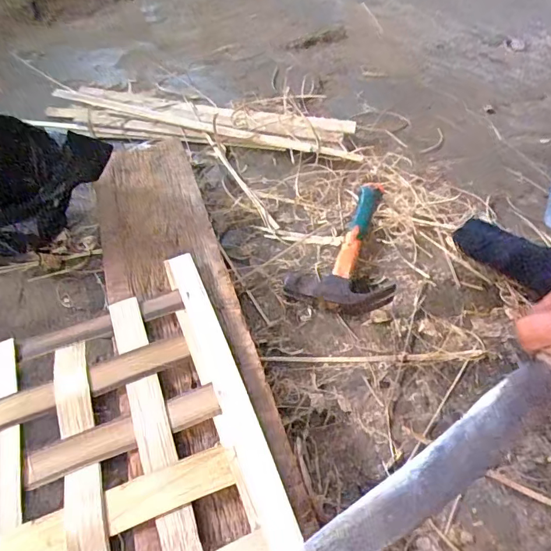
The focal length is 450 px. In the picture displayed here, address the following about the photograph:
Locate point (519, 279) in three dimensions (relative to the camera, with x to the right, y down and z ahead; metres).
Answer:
(0.261, 0.004, 0.477)

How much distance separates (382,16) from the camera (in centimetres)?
112.9

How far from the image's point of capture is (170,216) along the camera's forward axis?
46.4cm

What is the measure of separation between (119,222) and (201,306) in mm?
148

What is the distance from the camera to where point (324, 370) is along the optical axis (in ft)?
1.35

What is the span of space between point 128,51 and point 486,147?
647mm

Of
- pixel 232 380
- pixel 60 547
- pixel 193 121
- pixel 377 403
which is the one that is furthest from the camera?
pixel 193 121

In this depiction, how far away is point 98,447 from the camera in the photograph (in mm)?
306

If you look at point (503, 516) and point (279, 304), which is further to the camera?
point (279, 304)

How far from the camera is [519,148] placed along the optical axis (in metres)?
0.70

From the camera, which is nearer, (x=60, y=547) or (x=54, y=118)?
(x=60, y=547)

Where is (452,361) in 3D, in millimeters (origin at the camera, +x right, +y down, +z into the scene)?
(167, 81, 419)

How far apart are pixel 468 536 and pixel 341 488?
96 millimetres

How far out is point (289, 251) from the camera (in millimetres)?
511

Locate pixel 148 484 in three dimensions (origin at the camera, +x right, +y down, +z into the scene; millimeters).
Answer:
(-82, 135, 288)

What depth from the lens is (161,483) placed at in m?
0.29

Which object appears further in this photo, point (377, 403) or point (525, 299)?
point (525, 299)

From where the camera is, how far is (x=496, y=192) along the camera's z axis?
0.61m

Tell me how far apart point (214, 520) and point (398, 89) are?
0.79 meters

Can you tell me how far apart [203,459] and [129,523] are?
5.7 centimetres

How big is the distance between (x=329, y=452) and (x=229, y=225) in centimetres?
28.5

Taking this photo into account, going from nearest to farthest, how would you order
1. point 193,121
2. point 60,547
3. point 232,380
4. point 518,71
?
point 60,547
point 232,380
point 193,121
point 518,71

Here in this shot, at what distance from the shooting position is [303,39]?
0.96m
